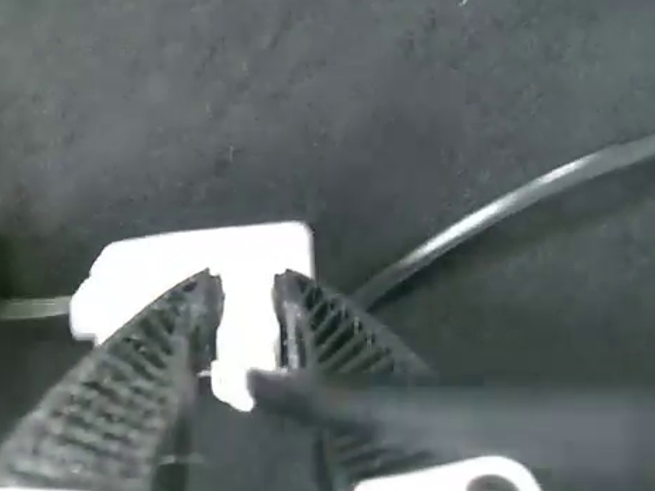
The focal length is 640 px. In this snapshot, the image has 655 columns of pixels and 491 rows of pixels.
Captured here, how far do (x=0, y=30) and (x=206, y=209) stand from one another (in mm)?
75

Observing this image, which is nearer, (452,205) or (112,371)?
(112,371)

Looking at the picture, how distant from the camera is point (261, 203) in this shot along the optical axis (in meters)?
0.163

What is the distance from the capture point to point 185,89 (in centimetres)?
16.3

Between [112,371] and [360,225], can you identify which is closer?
[112,371]

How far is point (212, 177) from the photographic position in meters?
0.164

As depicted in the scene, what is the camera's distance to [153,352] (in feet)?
0.344

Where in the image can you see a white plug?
(178, 270)

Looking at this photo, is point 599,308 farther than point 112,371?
Yes

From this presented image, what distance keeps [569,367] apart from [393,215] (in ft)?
0.182

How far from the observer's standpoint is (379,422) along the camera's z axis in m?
0.093

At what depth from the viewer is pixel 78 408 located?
9.2 cm

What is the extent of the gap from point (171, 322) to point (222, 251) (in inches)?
1.63

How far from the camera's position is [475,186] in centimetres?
15.9

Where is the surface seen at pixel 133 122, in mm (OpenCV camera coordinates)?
(-51, -32, 164)

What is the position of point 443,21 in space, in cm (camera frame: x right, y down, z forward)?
(2.9, -5.6, 15.8)

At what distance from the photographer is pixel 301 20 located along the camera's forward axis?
0.160 metres

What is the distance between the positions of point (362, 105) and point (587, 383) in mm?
87
